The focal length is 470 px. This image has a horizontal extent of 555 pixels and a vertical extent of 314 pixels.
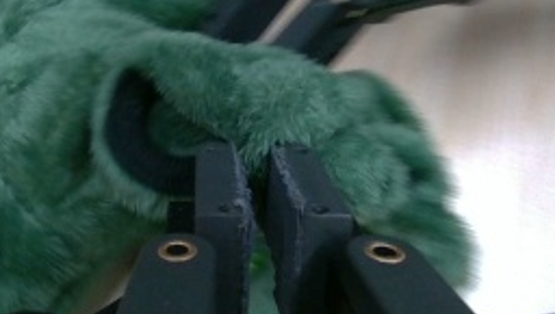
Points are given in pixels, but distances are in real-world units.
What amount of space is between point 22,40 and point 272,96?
95 mm

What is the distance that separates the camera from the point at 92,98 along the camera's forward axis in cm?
13.5

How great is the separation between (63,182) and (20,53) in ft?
0.15

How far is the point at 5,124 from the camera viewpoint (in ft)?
0.43

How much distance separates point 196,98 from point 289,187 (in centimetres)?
3.5

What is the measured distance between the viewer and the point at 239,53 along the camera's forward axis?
4.44 inches

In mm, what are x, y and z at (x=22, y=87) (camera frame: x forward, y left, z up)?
(135, 79, 21)

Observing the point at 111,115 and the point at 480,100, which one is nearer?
the point at 111,115

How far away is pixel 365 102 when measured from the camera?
12.0 centimetres

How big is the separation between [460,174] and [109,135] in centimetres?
14.9

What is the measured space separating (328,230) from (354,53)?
16.7 centimetres

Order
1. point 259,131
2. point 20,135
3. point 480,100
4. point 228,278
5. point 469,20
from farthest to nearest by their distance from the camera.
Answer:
point 469,20
point 480,100
point 20,135
point 259,131
point 228,278

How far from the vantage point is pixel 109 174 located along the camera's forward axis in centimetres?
11.3

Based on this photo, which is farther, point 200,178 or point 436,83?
point 436,83

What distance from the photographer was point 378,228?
11.0 cm

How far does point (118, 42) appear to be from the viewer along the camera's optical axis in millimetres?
138

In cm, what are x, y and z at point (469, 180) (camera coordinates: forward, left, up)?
(20.9, -7.8, -1.0)

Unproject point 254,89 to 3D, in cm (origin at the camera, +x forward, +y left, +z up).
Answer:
(10.6, 0.6, 1.5)

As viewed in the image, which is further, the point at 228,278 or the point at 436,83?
the point at 436,83

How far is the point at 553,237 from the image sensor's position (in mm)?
202

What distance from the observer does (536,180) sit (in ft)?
0.70

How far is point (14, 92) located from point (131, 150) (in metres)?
0.05

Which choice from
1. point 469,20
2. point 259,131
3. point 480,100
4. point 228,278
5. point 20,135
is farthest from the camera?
point 469,20
